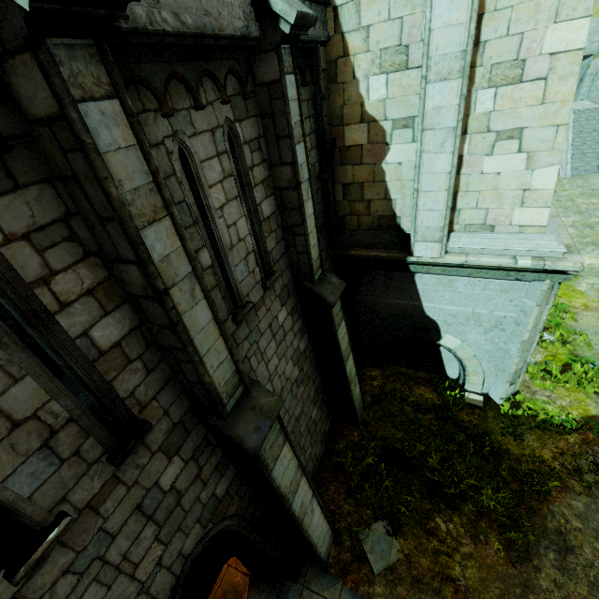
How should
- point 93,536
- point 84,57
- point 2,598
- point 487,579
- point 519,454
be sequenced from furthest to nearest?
point 519,454
point 487,579
point 93,536
point 2,598
point 84,57

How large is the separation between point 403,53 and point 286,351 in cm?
624

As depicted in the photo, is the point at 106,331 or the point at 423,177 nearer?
the point at 106,331

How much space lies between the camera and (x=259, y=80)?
14.3ft

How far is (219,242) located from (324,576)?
7680 mm

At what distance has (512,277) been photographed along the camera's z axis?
6688mm

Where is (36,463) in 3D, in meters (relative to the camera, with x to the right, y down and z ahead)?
(-2.17, 1.35, 2.47)

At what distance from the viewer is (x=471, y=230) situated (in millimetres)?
6848

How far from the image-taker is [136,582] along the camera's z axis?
344 cm

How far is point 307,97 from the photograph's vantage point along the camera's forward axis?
6.02 m

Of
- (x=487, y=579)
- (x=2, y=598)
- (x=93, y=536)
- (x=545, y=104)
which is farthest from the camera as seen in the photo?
(x=487, y=579)

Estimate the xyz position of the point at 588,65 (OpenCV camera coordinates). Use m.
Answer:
(25.38, -20.53, 26.33)

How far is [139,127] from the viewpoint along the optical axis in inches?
94.9

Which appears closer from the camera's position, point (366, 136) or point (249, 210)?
point (249, 210)

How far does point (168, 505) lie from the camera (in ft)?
12.4

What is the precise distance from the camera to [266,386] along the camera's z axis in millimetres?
5664

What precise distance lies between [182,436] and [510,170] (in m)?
7.52

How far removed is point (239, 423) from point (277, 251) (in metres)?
3.07

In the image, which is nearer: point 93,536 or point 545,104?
point 93,536

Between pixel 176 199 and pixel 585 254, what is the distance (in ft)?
62.4

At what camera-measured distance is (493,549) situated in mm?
6562

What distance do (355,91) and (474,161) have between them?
9.52 ft

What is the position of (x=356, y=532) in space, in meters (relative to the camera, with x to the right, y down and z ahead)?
(1.33, 5.48, 7.05)
